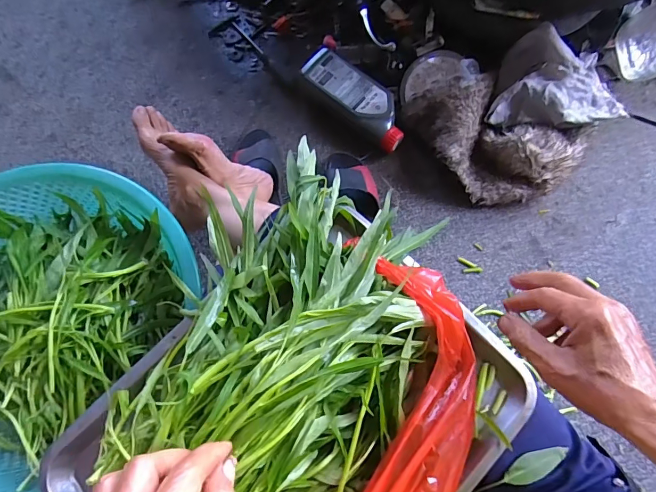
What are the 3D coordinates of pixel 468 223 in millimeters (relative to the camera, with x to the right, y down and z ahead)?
(253, -40, 753)

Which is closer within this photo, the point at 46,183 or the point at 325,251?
the point at 325,251

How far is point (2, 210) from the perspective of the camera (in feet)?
1.605

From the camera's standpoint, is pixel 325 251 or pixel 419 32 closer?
pixel 325 251

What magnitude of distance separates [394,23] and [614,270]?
1.931 feet

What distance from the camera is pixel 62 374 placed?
432mm

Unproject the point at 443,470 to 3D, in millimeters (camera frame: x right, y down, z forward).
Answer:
(88, 171, 319)

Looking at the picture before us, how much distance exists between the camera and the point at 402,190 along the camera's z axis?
779 millimetres

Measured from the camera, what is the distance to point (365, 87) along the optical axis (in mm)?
763

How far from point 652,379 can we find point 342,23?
0.758 m

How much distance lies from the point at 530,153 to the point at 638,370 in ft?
1.597

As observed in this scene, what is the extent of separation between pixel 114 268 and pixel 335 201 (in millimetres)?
269

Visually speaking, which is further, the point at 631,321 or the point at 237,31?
the point at 237,31

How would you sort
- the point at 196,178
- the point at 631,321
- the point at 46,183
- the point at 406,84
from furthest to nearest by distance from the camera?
the point at 406,84 → the point at 196,178 → the point at 46,183 → the point at 631,321

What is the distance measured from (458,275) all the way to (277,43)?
1.945ft

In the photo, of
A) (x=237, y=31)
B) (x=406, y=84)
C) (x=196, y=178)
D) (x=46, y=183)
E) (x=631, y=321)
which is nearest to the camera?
(x=631, y=321)

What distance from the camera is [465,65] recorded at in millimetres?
722

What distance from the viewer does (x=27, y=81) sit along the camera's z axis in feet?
2.921

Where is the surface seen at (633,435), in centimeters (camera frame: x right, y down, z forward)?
(19.7, 12.2, 26.9)

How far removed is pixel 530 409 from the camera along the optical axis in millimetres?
383

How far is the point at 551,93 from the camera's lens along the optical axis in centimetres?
68.8

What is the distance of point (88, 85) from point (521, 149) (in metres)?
0.861

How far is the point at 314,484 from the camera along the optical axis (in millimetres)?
348
